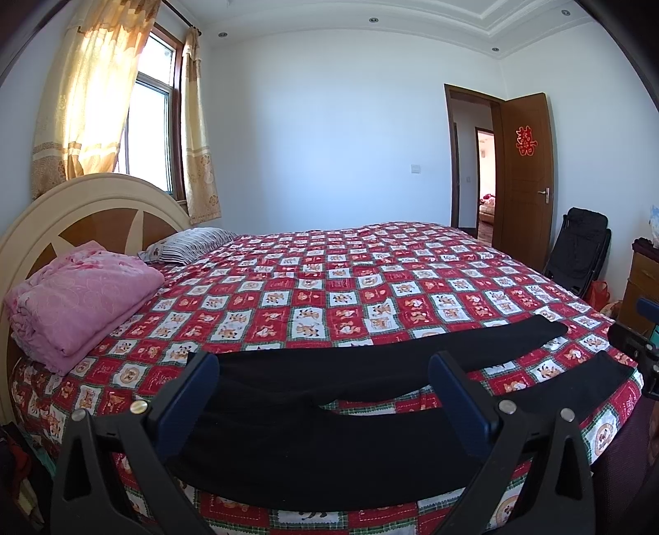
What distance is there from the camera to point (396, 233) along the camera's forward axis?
1.46m

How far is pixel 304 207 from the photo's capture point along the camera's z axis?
95.93 inches

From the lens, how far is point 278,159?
2241 millimetres

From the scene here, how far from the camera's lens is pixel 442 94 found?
6.279 ft

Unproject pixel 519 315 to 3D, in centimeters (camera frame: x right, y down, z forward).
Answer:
(53.7, 9.4, 52.6)

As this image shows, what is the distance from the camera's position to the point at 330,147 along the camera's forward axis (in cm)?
220.9

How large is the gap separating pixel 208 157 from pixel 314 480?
6.868 ft

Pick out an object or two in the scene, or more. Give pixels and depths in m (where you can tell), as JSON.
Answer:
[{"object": "folded black chair", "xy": [580, 255]}, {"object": "wooden cabinet", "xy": [642, 284]}, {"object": "folded pink blanket", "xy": [82, 296]}, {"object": "headboard", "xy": [94, 198]}, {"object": "open brown door", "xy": [526, 177], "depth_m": 1.852}, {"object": "striped pillow", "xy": [189, 242], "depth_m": 1.235}]

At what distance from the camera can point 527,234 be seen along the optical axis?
2037 millimetres

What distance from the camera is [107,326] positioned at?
51.9 cm

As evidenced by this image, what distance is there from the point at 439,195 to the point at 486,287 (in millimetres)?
2054

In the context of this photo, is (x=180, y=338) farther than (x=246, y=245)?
No

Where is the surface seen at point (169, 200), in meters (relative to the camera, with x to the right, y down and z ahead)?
(-1.023, -0.541, 1.405)

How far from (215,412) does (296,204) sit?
2320 millimetres

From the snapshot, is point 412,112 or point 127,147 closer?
point 127,147

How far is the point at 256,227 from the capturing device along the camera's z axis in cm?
248.7

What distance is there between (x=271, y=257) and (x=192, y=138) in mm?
1382
